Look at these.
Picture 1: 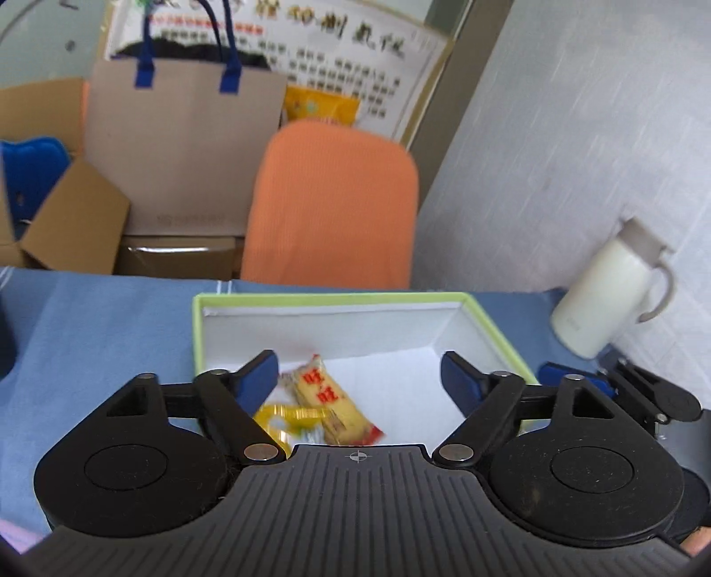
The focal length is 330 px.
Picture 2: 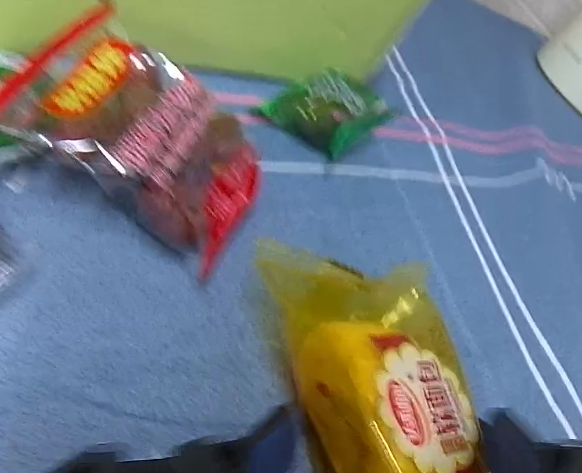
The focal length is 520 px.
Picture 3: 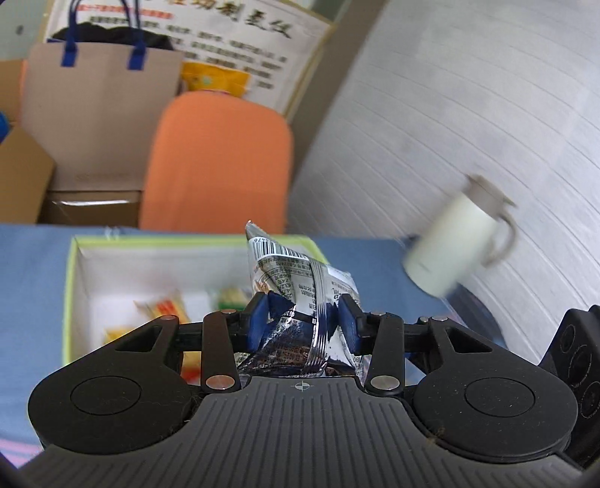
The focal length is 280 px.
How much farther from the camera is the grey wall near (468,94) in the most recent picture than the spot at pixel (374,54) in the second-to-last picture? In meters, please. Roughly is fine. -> 0.29 m.
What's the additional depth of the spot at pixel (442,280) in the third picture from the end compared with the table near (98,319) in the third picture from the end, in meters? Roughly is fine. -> Roughly 0.79 m.
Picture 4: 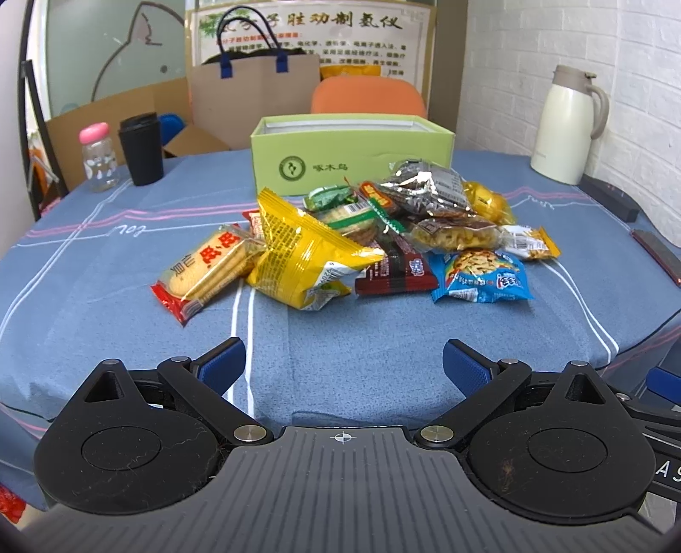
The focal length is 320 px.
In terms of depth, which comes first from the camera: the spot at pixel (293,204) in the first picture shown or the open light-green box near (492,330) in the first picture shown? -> The open light-green box near (492,330) in the first picture shown.
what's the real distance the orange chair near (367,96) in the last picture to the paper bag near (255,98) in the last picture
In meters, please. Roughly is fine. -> Roughly 0.35 m.
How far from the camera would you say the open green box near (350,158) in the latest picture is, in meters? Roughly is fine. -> Roughly 0.41 m.
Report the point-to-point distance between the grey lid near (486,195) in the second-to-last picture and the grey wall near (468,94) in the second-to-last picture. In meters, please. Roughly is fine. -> Roughly 0.32 m.
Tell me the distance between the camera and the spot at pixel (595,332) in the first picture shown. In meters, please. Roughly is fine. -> Roughly 0.47 m.
